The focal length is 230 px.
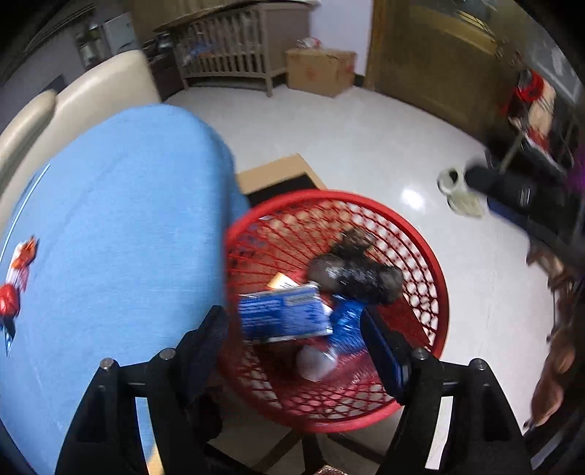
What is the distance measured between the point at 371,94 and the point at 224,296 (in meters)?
2.17

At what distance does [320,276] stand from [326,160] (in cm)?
99.5

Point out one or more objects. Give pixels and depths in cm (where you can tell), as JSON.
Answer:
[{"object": "red mesh basket", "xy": [435, 278]}, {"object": "blue cloth", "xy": [121, 227], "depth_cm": 18.1}, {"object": "flat cardboard box", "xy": [278, 174], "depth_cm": 44.2}, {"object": "blue wrapper", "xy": [347, 325], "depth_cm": 24.8}, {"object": "blue box", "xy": [282, 316], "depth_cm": 23.1}, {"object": "cardboard carton", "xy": [320, 71], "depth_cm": 134.3}]

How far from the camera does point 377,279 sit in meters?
0.24

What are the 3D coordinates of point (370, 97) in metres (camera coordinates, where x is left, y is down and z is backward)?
(-0.687, -1.335, -1.542)

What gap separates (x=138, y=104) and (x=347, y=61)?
5.378 ft

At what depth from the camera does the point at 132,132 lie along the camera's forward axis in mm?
285

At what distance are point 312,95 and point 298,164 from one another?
1.55 meters

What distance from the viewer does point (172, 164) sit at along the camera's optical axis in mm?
219

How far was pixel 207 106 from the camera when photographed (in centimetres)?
155.9

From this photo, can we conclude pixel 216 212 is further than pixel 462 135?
No

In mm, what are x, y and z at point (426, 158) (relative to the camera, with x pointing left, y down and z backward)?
(-846, -584, -1143)

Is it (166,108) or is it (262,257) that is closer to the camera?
(262,257)

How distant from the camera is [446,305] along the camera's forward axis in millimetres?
184

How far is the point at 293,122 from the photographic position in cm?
131.6

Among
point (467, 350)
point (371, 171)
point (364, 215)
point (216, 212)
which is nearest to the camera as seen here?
point (216, 212)

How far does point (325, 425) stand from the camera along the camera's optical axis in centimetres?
14.1

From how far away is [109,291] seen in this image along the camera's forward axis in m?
0.15
